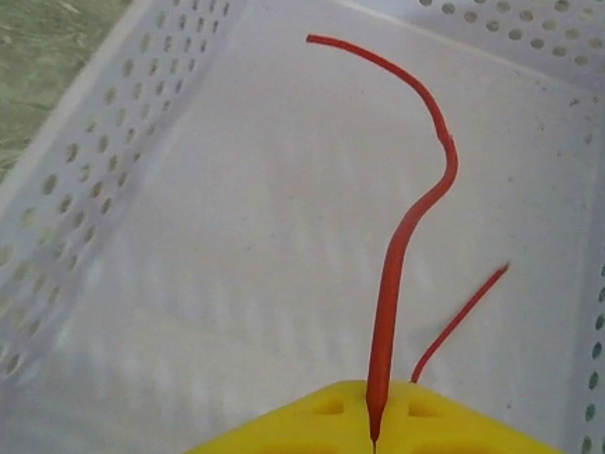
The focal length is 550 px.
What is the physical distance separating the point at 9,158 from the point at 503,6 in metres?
0.28

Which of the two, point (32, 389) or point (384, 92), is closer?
point (32, 389)

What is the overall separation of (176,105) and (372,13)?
0.461 ft

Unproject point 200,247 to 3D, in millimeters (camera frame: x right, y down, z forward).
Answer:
(-49, 10, 274)

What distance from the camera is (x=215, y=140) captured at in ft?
0.98

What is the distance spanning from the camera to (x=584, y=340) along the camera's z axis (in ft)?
0.85

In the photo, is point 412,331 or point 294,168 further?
point 294,168

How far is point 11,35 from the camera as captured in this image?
319 mm

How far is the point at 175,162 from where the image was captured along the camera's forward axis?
0.29 meters

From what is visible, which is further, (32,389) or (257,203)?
(257,203)

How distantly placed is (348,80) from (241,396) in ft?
0.61

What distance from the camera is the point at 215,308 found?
0.864ft

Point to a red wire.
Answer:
(401, 236)

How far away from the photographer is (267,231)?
28.0 centimetres

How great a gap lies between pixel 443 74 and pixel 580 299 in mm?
155

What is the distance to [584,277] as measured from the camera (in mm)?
281

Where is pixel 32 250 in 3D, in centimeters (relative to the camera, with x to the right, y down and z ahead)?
(-9.8, 0.9, 21.3)

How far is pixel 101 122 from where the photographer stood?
0.747ft
